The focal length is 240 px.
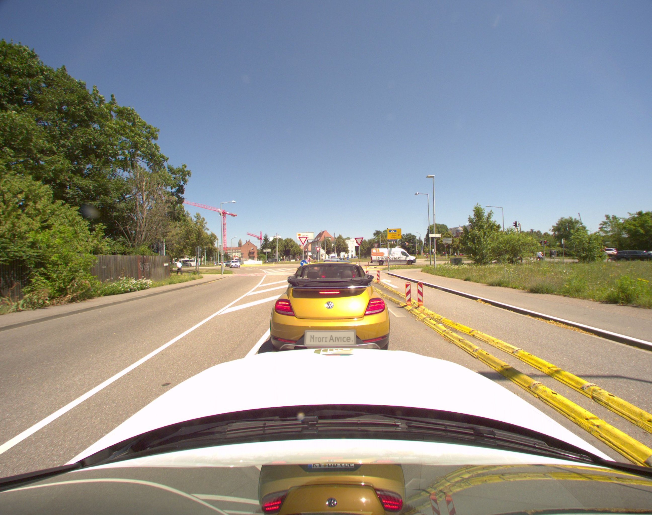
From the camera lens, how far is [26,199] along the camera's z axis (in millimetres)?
11063

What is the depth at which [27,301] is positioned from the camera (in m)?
8.51

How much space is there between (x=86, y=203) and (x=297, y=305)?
61.4ft

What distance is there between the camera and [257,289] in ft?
42.4

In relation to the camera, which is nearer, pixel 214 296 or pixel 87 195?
pixel 214 296

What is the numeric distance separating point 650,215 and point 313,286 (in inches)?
2812

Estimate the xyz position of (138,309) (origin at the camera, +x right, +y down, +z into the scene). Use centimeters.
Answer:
(-670, 186, 850)

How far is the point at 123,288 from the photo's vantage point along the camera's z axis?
12.6m

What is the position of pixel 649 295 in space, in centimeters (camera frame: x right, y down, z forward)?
(800, 97, 612)

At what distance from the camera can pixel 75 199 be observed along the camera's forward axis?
15.2m

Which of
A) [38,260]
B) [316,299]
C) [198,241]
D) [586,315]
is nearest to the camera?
[316,299]

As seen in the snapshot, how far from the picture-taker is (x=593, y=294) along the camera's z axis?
6914mm

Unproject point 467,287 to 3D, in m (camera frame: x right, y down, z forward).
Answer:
(5.95, 1.34, 10.60)

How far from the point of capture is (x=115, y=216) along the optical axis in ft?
61.2

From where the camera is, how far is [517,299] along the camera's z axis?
299 inches

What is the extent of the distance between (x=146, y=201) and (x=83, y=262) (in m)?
8.81

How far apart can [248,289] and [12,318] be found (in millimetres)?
7782

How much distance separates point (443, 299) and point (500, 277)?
13.4ft

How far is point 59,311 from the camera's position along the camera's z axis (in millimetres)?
8153

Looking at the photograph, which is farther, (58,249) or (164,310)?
(58,249)

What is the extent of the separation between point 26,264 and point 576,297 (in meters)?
18.6

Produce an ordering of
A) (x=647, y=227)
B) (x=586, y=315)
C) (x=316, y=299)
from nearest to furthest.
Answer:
1. (x=316, y=299)
2. (x=586, y=315)
3. (x=647, y=227)
